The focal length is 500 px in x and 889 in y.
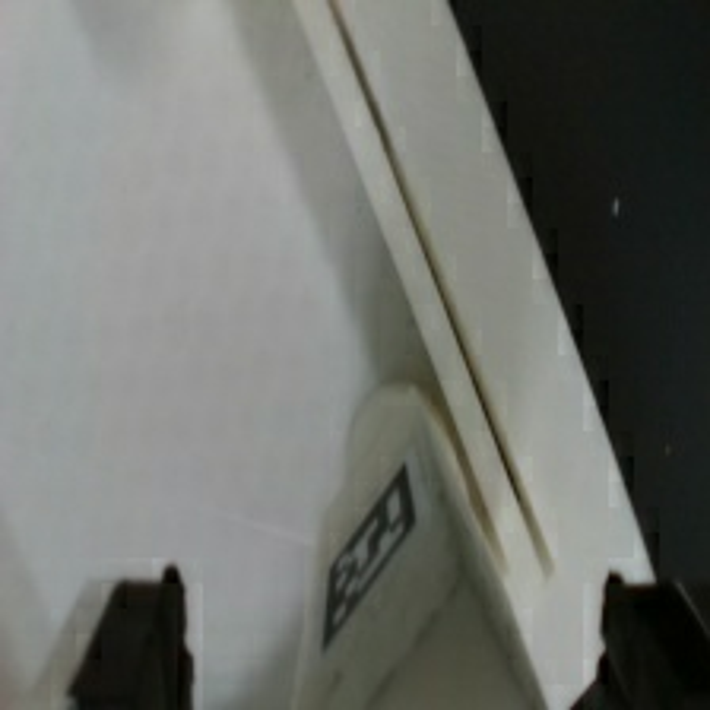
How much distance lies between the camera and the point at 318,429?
5.81 inches

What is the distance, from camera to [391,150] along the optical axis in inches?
4.59

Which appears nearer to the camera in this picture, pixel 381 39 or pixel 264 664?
pixel 381 39

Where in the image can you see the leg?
[397, 540]

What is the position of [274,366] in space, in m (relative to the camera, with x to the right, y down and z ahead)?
(-0.025, 0.003, 0.146)

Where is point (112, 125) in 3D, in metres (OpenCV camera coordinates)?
(-0.069, -0.035, 0.141)

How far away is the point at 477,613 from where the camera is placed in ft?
0.201

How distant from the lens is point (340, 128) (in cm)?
14.0

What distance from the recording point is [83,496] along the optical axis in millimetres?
150

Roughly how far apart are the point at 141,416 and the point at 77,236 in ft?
0.111

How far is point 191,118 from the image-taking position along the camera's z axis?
0.140 meters

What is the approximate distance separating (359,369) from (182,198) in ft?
0.188

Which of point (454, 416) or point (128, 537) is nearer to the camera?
point (454, 416)

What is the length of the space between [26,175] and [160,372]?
0.048 m

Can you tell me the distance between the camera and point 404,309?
144mm

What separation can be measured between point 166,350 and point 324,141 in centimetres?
5.7

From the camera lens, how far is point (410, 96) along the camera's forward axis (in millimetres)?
115
